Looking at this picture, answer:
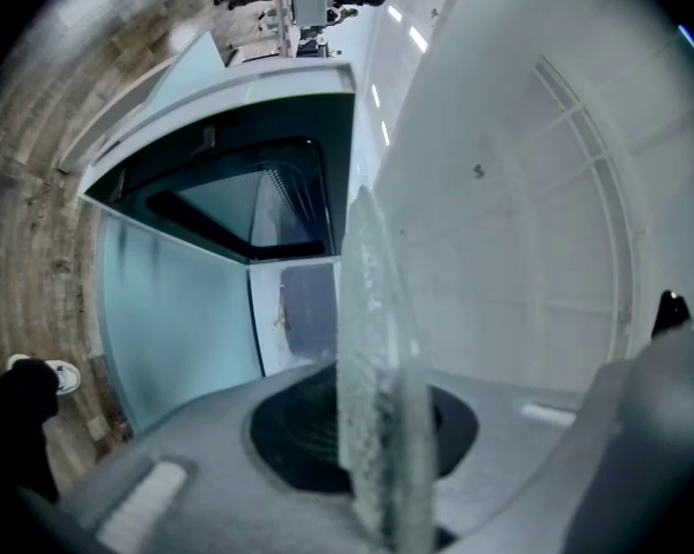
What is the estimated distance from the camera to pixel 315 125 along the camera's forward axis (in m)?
0.09

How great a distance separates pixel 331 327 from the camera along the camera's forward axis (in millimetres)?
658

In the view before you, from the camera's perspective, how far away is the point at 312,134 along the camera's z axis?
0.09 m

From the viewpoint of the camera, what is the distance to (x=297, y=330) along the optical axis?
64.4 cm

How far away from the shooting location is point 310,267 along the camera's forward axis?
68.5 cm
